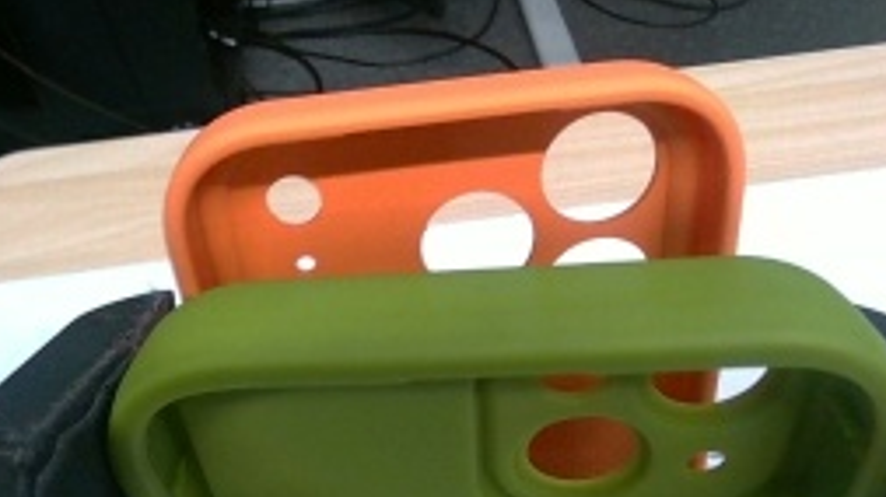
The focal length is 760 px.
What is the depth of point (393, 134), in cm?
9.7
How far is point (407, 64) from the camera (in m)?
1.475
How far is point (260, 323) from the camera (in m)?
0.072
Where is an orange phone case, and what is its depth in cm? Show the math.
Pixel: (334, 187)
Opposite edges: (166, 197), (739, 152)
Size in pixels = sqrt((739 - 166)**2 + (197 - 152)**2) = 575 px
Physical size ~ 6.5 cm
Distance = focal length * physical size / size in pixels = 760 * 6.5 / 575 = 8.6 cm
